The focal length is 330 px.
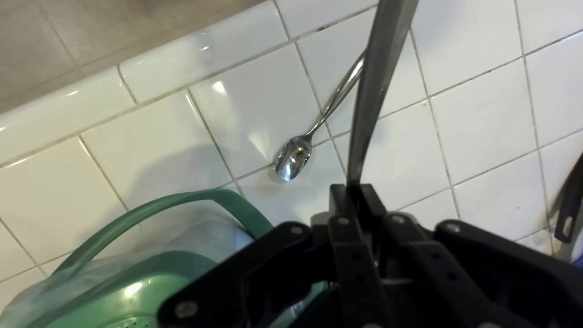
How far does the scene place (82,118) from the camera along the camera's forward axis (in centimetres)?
31.3

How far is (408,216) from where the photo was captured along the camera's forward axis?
0.131 metres

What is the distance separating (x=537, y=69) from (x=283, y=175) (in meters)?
0.299

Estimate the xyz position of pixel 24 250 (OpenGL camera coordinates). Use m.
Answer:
(-0.278, -0.087, -0.345)

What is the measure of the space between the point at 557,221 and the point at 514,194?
0.068 m

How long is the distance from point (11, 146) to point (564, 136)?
58.8 cm

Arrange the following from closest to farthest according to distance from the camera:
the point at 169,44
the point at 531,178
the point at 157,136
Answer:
the point at 169,44, the point at 157,136, the point at 531,178

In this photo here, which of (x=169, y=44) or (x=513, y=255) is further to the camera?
(x=169, y=44)

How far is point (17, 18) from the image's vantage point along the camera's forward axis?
3.534 feet

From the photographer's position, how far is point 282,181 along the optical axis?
1.182ft

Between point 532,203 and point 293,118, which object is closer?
point 293,118

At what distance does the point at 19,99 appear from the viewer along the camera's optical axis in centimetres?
114.7

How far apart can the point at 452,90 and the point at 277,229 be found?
0.310 metres

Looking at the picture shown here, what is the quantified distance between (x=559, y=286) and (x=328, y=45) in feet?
0.916

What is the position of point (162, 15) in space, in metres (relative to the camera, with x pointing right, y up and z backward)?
(-0.442, 0.510, -1.129)

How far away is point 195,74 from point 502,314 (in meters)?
0.303

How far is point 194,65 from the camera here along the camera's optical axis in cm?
31.3

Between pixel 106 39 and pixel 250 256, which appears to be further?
pixel 106 39

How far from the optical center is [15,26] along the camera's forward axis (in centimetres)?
108.2

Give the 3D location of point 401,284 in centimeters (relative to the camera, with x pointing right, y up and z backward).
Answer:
(3.1, -3.4, -9.6)

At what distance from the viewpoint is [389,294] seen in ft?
0.297

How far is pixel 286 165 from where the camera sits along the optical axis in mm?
335

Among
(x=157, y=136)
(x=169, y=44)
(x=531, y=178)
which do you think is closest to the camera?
(x=169, y=44)
